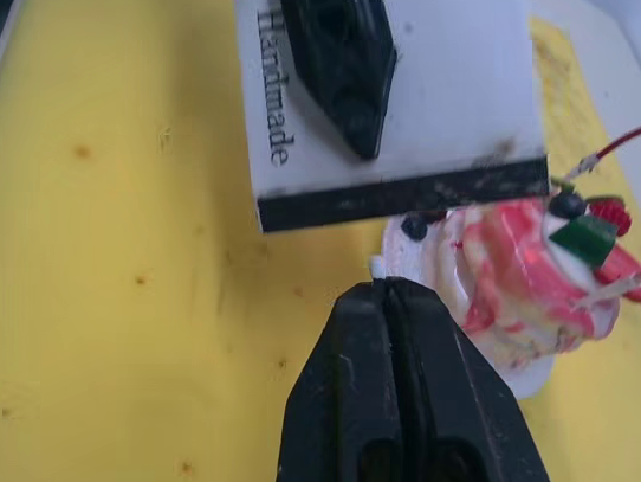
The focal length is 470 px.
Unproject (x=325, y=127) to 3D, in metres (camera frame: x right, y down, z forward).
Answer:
(0.002, -0.033, 0.136)

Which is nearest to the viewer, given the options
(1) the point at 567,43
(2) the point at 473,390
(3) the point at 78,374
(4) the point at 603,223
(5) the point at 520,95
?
(2) the point at 473,390

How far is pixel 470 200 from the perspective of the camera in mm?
126

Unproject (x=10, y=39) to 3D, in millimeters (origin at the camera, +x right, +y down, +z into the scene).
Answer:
(-128, -83, 196)

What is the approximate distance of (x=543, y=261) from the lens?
0.604 feet

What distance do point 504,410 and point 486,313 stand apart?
0.145 meters

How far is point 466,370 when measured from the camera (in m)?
0.067

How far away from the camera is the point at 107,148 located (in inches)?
7.53

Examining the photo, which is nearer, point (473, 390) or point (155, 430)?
point (473, 390)

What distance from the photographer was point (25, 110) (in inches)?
7.21

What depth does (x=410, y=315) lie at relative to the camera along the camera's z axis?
77mm

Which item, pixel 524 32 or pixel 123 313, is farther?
pixel 123 313

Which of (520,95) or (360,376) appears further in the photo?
(520,95)

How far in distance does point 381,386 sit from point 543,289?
5.64 inches

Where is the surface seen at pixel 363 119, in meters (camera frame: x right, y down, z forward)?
(0.012, -0.034, 0.128)

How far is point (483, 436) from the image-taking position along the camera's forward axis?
58mm

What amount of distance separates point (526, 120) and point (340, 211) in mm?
57

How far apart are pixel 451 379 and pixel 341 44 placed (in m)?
0.096

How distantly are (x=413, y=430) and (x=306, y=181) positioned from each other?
0.089 meters

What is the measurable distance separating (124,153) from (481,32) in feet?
0.475

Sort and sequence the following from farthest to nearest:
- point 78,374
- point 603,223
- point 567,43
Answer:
1. point 567,43
2. point 603,223
3. point 78,374

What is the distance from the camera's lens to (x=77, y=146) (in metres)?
0.186

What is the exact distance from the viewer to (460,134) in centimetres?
12.4
